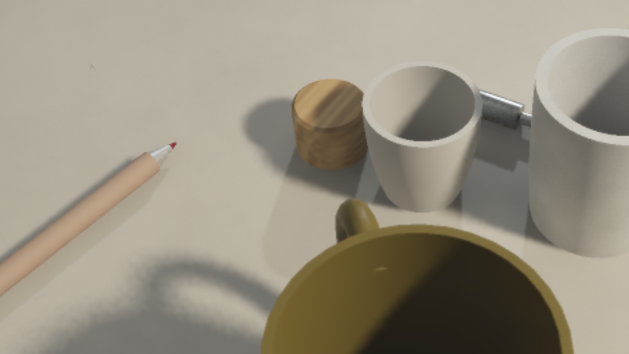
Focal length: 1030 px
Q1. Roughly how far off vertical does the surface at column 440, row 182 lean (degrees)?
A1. 8

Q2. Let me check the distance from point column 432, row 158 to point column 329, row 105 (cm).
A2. 6.0

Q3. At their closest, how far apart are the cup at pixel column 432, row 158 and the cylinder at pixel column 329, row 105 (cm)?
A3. 0.6

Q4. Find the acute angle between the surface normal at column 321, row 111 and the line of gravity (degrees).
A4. 0

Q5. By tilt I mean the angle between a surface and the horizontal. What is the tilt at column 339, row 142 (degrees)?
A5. 90

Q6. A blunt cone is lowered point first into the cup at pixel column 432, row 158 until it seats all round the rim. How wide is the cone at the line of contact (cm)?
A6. 4.0

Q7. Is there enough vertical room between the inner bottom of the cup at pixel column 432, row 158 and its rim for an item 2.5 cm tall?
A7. yes

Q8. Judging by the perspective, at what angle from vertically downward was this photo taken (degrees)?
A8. 41

